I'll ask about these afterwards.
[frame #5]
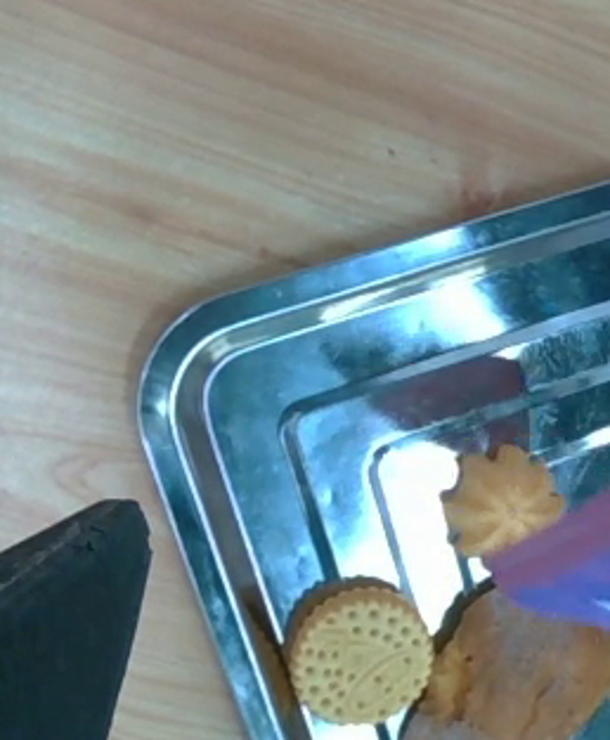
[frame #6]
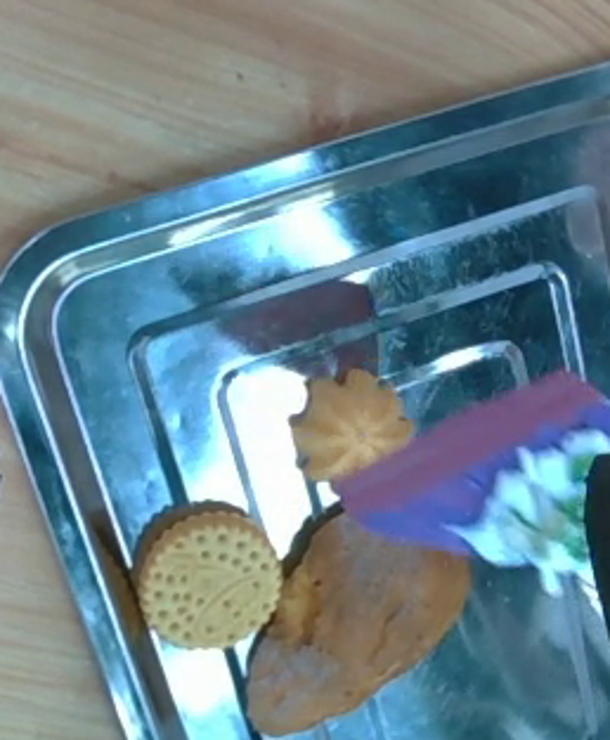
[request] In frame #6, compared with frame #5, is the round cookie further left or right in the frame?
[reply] left
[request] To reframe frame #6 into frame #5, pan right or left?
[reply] left
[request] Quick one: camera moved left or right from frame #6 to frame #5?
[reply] left
